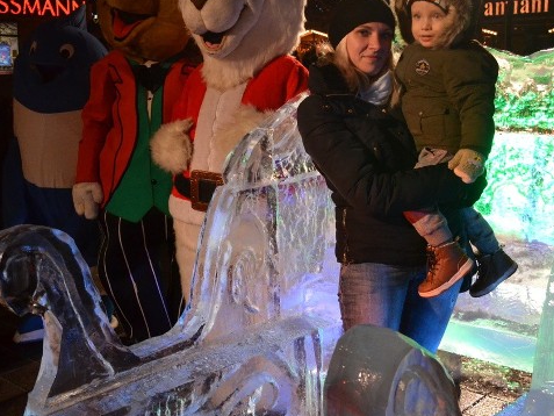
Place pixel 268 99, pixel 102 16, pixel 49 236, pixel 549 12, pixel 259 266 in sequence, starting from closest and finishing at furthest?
pixel 49 236
pixel 259 266
pixel 268 99
pixel 102 16
pixel 549 12

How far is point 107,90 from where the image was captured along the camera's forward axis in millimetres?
3557

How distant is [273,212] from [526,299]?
1437mm

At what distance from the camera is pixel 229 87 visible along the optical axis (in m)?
3.15

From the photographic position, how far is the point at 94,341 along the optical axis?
2.06 metres

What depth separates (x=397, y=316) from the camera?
2.20 meters

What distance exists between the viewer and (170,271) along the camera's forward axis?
3651mm

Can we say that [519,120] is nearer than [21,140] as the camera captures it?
Yes

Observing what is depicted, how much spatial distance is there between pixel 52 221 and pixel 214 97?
1748mm

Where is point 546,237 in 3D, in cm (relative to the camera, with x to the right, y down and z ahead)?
(117, 13, 334)

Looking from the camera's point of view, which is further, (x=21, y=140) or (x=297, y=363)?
(x=21, y=140)

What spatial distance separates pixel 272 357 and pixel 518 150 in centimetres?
150

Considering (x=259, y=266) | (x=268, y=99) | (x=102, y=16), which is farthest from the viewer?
(x=102, y=16)

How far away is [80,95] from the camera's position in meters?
4.29

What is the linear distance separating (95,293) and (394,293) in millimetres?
824

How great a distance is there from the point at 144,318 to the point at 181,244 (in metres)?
0.61

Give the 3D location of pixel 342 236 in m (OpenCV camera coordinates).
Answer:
(0.19, 0.08, 2.23)

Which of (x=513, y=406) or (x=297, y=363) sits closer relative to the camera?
(x=513, y=406)

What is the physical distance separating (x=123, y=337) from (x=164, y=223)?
811mm

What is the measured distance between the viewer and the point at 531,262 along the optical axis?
3.35 metres

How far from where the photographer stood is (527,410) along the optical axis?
205cm

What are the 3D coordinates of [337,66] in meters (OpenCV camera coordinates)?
(0.16, -0.38, 2.08)

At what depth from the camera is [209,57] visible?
10.5 feet
